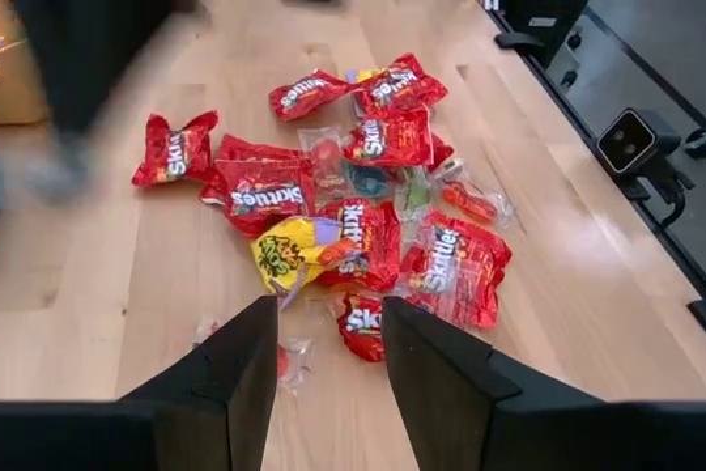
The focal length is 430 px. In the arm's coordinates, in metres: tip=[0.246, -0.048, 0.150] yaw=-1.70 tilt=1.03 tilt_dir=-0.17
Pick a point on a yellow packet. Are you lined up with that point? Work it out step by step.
Yellow packet: pixel (286, 253)
Spot straight below the gripper: (300, 454)
Gap right in the picture: about -0.011 m
Gap up in the picture: about 0.115 m
Picture right, in the arm's axes = (cos(yaw), sin(yaw)) = (cos(-1.70), sin(-1.70)) = (-0.129, -0.992)
Picture up, in the arm's axes = (-sin(yaw), cos(yaw)) = (0.992, -0.129)
Move = gap right * picture right + gap up * picture up = -0.011 * (-0.129, -0.992) + 0.115 * (0.992, -0.129) = (0.115, -0.004) m
Goal = tip + move = (0.246, -0.048) + (0.115, -0.004) = (0.361, -0.052) m
Distance to move = sqrt(0.115^2 + (-0.004)^2) = 0.115 m
Lined up (within 0.02 m)? 0.115 >= 0.02, so no
